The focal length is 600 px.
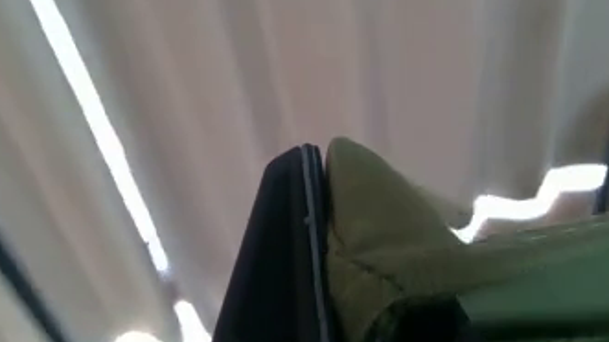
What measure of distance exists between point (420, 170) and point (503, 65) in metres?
0.229

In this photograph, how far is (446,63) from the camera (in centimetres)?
98.8

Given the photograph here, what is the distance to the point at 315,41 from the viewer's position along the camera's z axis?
871 mm

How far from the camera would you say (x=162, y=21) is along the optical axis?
0.777m

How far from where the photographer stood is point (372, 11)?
0.881m

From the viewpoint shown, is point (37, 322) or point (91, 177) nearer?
point (37, 322)

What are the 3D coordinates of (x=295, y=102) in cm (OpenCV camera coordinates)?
(-1.8, -10.8, 93.2)

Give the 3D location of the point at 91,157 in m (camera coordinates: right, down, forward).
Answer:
(-0.302, -0.021, 0.831)

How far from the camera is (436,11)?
926 millimetres

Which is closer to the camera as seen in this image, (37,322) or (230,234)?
(37,322)

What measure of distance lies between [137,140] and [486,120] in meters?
0.617

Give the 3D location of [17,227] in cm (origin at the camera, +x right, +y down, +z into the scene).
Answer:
(-43.3, 8.3, 87.9)

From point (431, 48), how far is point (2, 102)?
631 millimetres

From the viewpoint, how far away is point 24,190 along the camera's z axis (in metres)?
0.856

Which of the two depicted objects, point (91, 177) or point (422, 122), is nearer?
point (91, 177)

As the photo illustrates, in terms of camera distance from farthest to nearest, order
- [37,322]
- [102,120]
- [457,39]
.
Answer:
[457,39] > [102,120] > [37,322]

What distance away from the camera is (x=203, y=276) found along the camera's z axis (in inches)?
41.96

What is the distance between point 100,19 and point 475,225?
0.858 metres

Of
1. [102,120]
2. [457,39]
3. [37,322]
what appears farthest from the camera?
[457,39]

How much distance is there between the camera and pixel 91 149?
824mm

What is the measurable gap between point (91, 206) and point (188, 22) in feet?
1.044

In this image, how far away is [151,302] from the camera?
104.2cm

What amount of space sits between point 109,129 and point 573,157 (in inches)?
36.48
